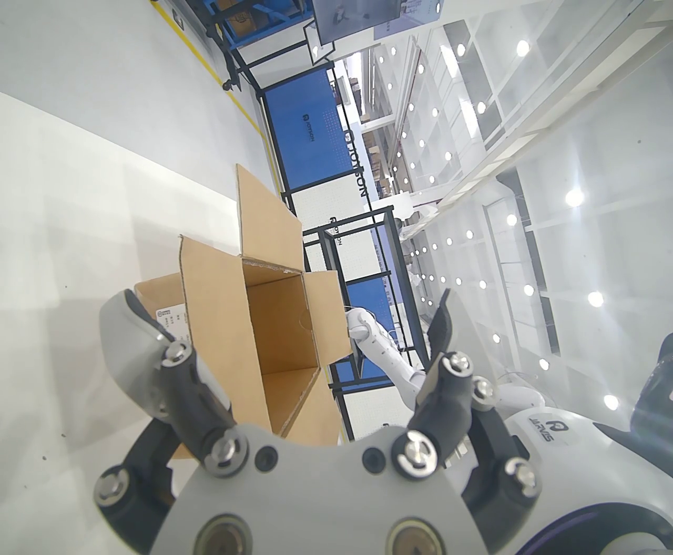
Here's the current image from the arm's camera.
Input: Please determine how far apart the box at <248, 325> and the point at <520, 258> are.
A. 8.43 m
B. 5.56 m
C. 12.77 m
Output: B.
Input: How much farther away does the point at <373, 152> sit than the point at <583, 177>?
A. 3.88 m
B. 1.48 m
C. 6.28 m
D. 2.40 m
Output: D.
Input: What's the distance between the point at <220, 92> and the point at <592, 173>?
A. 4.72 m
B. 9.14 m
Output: A.
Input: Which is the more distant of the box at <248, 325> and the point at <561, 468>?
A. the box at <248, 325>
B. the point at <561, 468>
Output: B.
